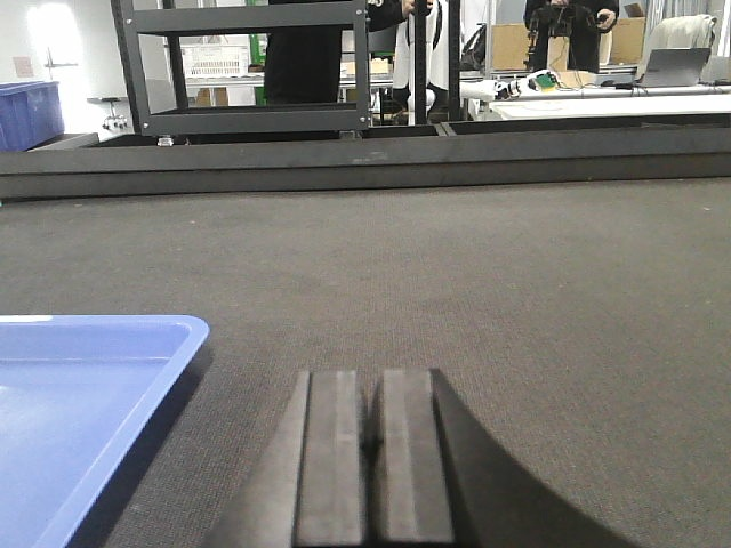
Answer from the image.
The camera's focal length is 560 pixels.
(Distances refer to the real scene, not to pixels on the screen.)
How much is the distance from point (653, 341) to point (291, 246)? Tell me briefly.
Straight-line distance, point (653, 341) to point (291, 246): 16.5 inches.
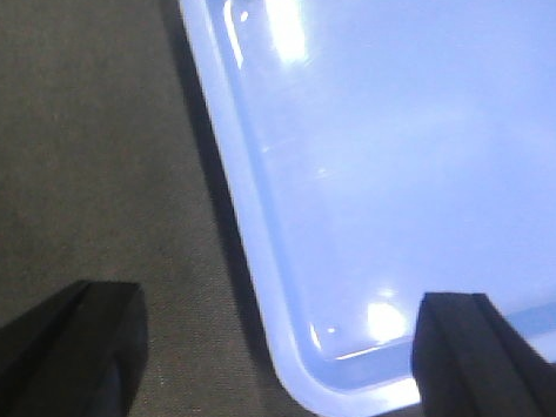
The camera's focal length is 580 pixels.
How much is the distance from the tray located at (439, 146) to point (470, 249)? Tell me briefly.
Straight-line distance, the tray located at (439, 146) to point (470, 249): 2.5 inches.
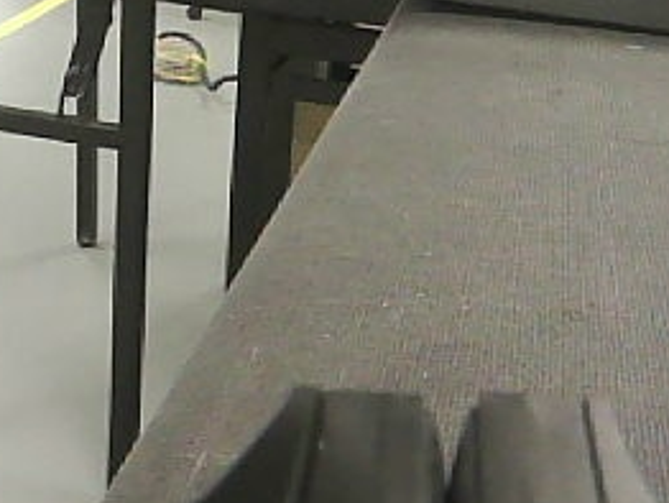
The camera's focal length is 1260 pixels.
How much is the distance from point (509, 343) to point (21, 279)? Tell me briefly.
Straight-line distance, point (509, 343) to point (21, 279): 77.5 inches.
